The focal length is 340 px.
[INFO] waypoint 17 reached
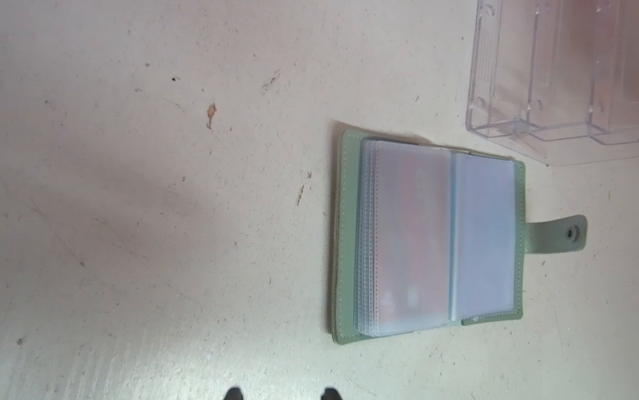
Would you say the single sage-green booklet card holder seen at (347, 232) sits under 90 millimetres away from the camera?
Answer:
no
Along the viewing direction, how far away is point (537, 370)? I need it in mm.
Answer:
approximately 276 millimetres
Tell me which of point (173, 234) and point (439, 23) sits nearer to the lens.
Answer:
point (173, 234)
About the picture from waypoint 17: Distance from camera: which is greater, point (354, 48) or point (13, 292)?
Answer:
point (354, 48)
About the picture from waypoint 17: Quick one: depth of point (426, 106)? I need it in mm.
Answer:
approximately 226 millimetres
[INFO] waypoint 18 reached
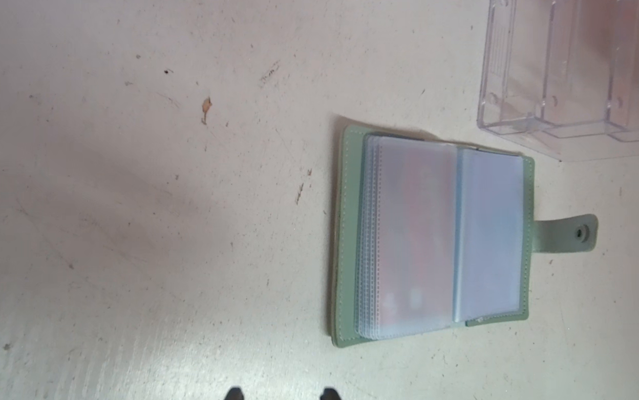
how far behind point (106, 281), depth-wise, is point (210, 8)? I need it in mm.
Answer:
approximately 23 millimetres
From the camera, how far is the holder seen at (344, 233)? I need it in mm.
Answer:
approximately 175 millimetres
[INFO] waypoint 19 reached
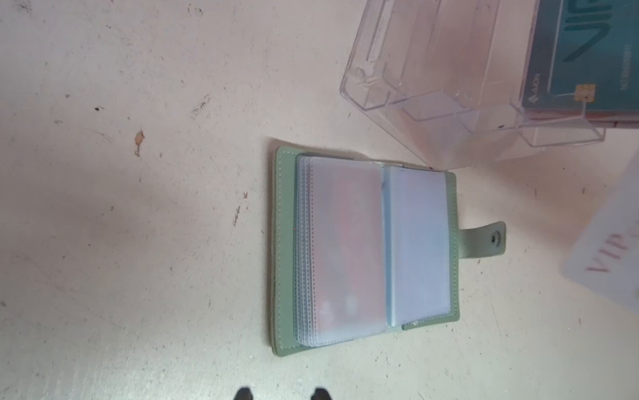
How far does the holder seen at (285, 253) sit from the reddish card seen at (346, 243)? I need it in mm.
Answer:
approximately 37 millimetres
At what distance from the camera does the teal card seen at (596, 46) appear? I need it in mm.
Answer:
approximately 214 millimetres
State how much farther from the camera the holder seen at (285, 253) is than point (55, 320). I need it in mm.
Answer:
approximately 59 millimetres
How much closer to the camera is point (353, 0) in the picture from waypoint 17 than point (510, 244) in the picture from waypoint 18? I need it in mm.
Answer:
42 millimetres
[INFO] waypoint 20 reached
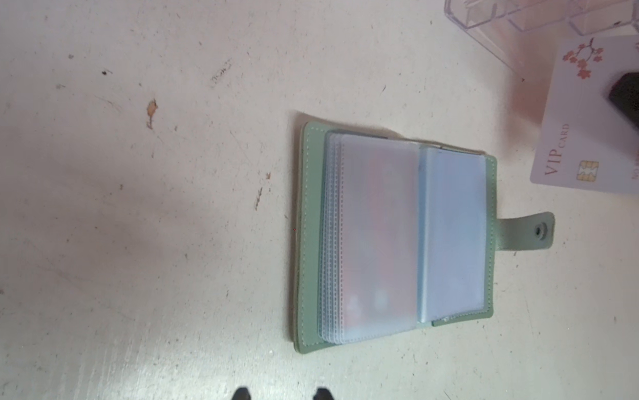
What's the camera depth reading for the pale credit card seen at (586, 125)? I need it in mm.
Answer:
approximately 235 millimetres
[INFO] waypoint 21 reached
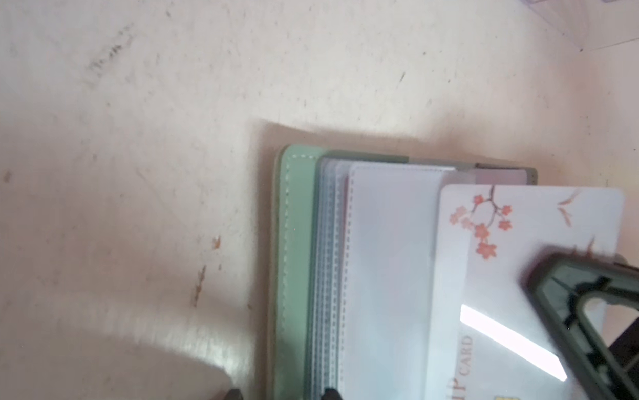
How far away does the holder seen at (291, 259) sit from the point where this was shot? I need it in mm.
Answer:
approximately 96 millimetres
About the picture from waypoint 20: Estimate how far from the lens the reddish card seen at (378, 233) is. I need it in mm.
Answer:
approximately 183 millimetres
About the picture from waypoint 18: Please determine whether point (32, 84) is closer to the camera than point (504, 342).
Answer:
yes
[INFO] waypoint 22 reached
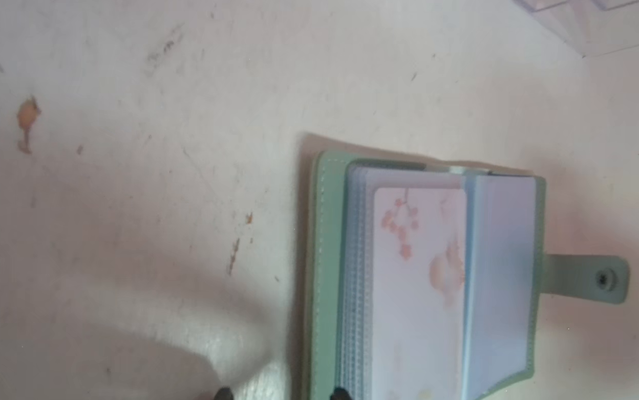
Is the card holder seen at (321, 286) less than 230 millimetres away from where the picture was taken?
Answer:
yes
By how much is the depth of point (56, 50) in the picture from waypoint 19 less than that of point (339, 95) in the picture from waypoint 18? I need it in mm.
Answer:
49 millimetres
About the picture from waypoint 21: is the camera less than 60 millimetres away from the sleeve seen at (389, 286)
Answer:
no
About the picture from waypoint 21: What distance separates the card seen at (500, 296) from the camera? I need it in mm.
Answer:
approximately 121 millimetres
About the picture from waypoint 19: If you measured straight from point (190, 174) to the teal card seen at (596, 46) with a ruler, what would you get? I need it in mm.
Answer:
approximately 233 millimetres
